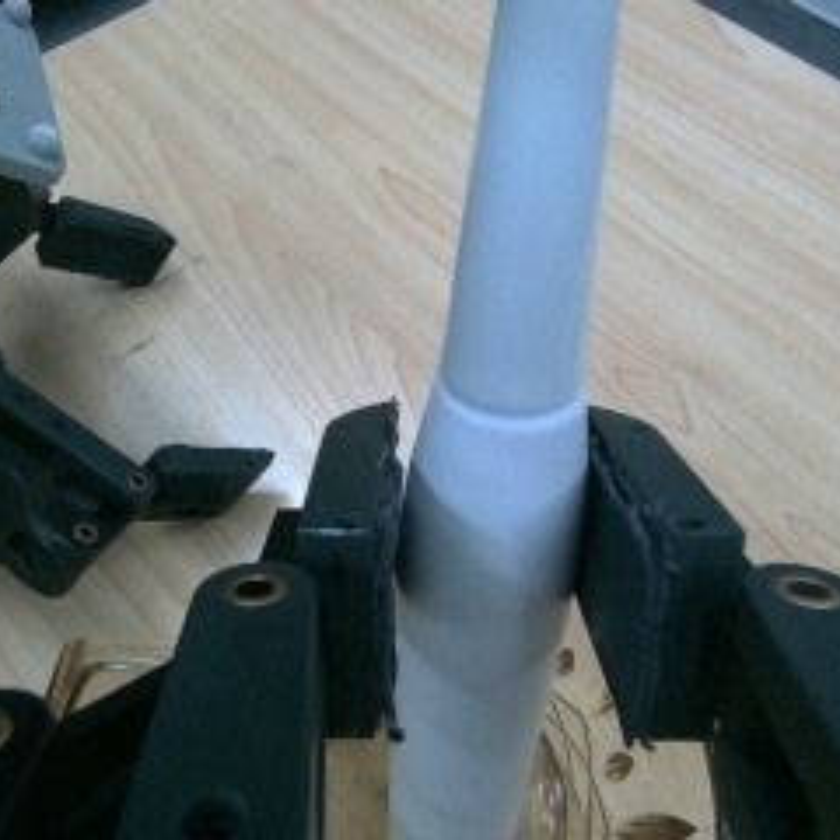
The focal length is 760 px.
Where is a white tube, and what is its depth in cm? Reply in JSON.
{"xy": [495, 498], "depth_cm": 8.5}
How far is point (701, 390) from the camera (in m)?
0.252
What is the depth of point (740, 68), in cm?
33.1
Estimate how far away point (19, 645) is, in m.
0.212
